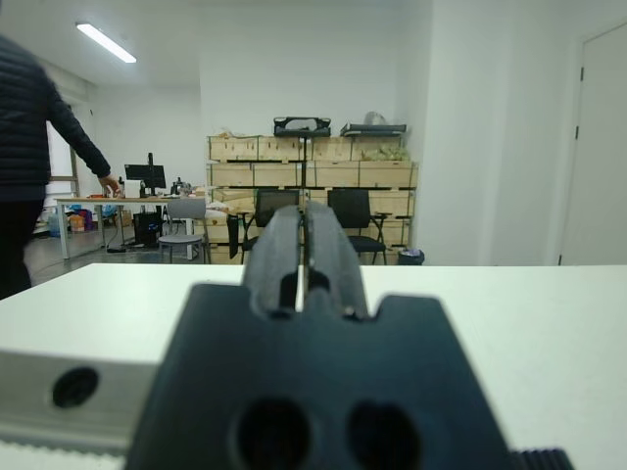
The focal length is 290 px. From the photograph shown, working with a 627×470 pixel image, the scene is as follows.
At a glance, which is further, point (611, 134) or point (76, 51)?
point (76, 51)

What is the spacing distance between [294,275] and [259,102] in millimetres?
3340

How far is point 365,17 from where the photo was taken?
113.92 inches

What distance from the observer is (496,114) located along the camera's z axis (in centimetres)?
236.2

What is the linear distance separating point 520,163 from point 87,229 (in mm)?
5700

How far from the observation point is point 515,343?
366 mm

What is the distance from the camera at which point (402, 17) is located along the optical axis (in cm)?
284.3

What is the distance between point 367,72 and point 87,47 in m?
3.836

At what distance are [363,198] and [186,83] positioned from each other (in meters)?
3.811

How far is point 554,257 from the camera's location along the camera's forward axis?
94.33 inches

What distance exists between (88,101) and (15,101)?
188.78 inches

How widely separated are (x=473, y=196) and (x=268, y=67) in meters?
2.375

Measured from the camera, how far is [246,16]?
116.18 inches

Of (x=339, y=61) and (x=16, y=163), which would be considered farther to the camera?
(x=339, y=61)

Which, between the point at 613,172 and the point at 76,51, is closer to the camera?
the point at 613,172

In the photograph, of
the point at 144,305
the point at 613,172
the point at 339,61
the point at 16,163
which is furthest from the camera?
the point at 339,61

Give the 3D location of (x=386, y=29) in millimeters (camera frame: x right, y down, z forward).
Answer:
(912, -2092, 2911)

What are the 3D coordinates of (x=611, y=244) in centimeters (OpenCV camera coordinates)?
(215.1, 5.4, 190.5)

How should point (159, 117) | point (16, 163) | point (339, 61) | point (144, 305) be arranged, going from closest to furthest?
point (144, 305) → point (16, 163) → point (339, 61) → point (159, 117)

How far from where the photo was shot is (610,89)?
189.9 cm

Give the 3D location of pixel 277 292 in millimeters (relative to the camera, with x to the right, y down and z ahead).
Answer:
(-5, 14, 74)

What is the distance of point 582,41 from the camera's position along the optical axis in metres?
2.053

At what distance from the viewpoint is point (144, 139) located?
4.867m
